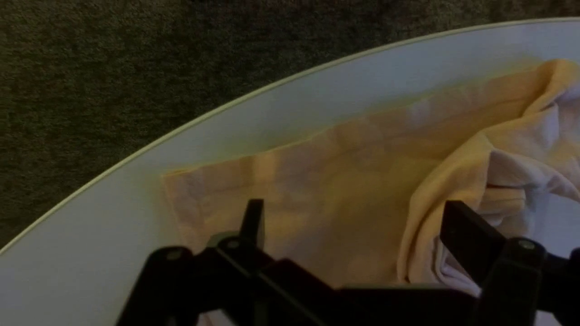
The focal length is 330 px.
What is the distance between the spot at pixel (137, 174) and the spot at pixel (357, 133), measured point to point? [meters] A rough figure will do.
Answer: Approximately 0.15 meters
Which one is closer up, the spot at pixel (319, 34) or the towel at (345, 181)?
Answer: The towel at (345, 181)
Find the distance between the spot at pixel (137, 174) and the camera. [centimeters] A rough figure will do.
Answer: Approximately 23 centimeters
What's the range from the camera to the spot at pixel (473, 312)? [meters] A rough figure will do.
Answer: Approximately 0.08 meters
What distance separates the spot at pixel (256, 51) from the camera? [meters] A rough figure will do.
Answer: Approximately 0.89 meters
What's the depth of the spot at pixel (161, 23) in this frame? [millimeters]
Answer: Approximately 851 millimeters
